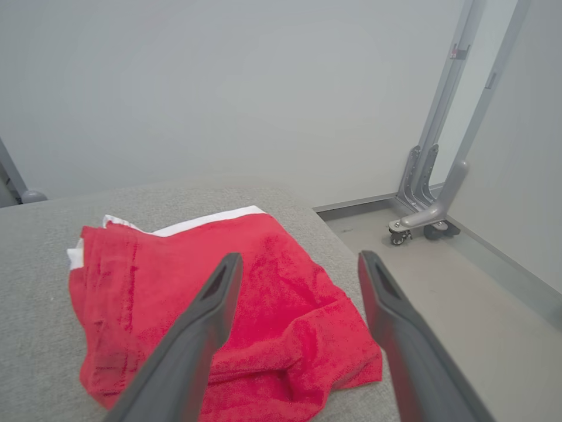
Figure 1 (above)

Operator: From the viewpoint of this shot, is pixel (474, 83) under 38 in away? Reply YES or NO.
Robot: YES
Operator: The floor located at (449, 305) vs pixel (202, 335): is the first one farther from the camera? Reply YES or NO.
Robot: YES
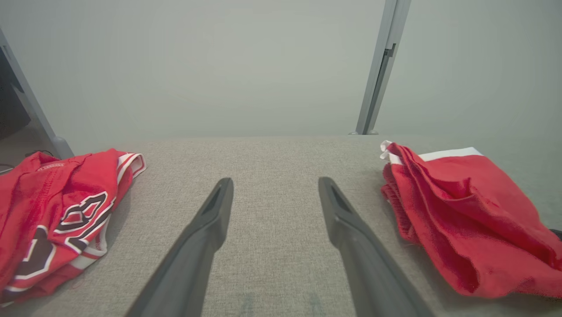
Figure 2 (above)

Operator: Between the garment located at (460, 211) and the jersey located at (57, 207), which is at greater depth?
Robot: the jersey
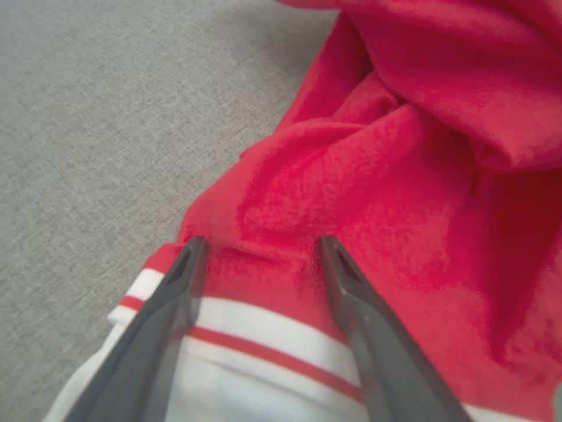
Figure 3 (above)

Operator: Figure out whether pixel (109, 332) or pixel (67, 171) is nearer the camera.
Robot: pixel (109, 332)
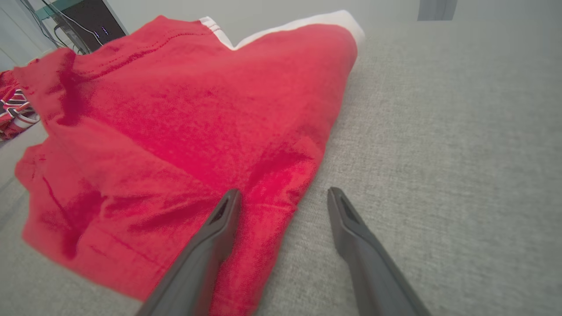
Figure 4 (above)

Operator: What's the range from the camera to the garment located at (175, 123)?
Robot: 4.7 in
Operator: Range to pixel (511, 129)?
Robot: 4.0 in
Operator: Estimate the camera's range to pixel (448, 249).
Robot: 3.1 in
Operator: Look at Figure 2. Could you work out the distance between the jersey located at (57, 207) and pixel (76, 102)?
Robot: 25.1 in
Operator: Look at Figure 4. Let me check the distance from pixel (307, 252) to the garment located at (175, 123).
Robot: 3.8 in
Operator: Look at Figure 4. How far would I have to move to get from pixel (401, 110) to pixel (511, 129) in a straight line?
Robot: 2.0 in
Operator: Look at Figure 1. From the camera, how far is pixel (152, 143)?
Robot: 23.7 in
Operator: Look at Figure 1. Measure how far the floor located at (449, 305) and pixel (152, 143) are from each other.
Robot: 29.6 in
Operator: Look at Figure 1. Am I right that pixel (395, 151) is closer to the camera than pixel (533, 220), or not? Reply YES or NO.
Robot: NO
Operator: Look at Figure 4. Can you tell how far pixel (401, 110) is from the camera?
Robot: 5.0 in
